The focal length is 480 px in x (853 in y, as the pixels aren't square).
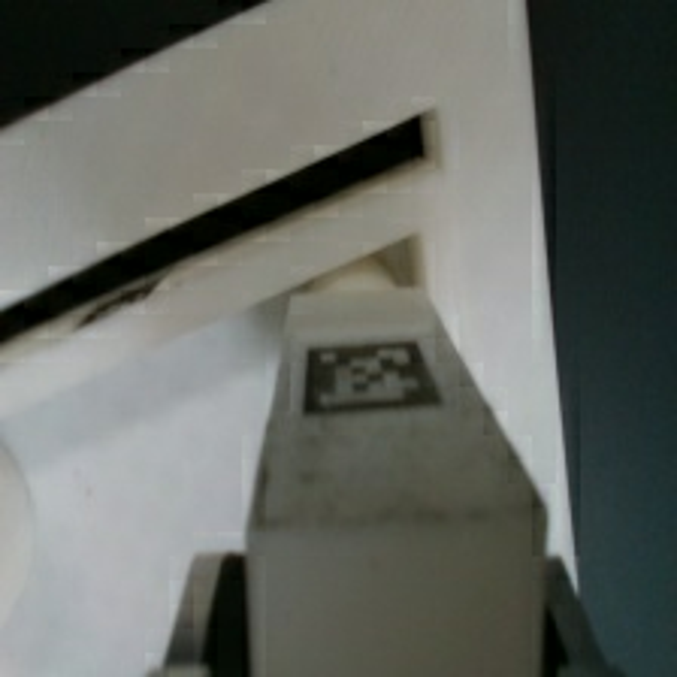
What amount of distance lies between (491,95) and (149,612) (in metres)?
0.13

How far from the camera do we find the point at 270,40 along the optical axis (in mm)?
99

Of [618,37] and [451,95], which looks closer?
[451,95]

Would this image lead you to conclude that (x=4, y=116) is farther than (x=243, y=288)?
Yes

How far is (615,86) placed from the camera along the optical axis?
12.7 centimetres

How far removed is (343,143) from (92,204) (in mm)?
55

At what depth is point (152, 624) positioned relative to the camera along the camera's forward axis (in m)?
0.15

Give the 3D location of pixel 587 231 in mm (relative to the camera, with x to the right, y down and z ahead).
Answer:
(67, -16, 132)

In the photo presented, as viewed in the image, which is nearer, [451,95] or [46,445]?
[451,95]

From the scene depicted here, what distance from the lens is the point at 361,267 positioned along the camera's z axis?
4.71 inches

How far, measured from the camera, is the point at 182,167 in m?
0.10

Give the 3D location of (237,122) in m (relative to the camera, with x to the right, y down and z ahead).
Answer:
(-0.023, -0.025, 0.102)

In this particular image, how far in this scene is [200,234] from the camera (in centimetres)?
12.0

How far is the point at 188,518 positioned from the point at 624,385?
0.13 m

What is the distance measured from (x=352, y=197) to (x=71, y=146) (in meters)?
0.06

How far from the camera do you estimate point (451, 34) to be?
9.9cm

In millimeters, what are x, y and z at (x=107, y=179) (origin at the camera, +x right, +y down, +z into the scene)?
(-51, -19, 103)

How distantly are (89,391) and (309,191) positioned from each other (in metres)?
0.07

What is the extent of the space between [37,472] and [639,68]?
180 millimetres

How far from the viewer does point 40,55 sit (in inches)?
4.97

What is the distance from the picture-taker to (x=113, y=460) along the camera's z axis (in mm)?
140
